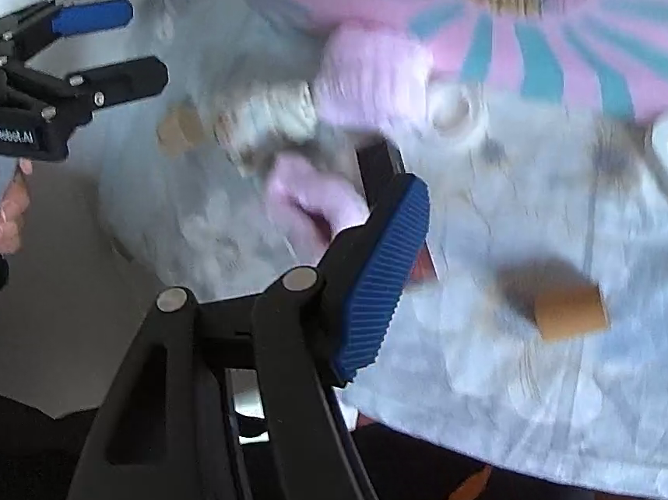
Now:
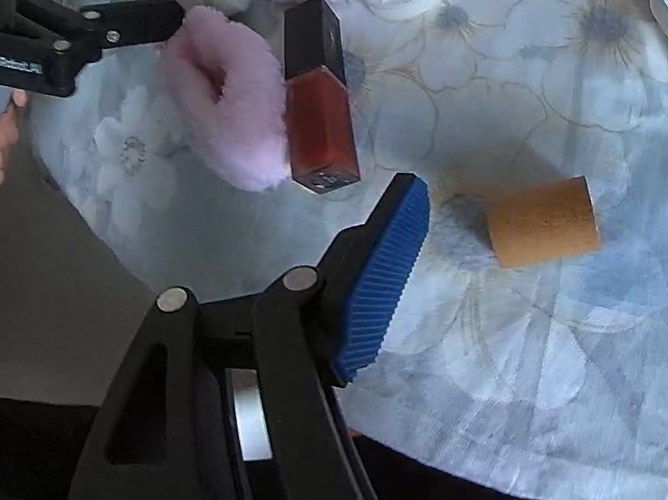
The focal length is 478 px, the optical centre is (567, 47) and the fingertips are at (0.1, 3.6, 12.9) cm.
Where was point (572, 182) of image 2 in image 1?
[590, 283]
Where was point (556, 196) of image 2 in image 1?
[579, 292]
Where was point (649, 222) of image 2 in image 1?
[643, 306]
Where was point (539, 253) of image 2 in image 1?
[568, 328]
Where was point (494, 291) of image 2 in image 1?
[541, 354]
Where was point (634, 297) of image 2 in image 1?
[633, 355]
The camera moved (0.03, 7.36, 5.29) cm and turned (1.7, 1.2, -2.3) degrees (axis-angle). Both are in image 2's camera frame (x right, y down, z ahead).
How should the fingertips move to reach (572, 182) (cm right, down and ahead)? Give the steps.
Same point in image 1: (590, 283)
Lens distortion: too large to triangulate
Depth by eye: about 13.9 cm
Right of the camera = (x - centre x) * depth / focal length = (572 - 567) * 13.9 / 478 = 0.1 cm
Down from the camera = (y - centre y) * depth / focal length = (182 - 47) * 13.9 / 478 = 3.9 cm
Offset = (right, down, depth) - fingertips = (0.1, 3.9, 13.9) - (0.1, 3.6, 12.9) = (0.0, 0.3, 1.0) cm
If I closed now, would that point be between the fingertips? maybe
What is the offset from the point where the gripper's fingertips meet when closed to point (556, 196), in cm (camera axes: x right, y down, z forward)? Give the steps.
Same point in image 1: (579, 292)
Lens distortion: too large to triangulate
Depth by eye: about 13.6 cm
Right of the camera: about -0.3 cm
Down from the camera: about 4.4 cm
Offset = (right, down, depth) - fingertips = (-0.3, 4.4, 13.6) - (0.1, 3.6, 12.9) = (-0.4, 0.8, 0.7) cm
If I closed now, would that point be between the fingertips? yes
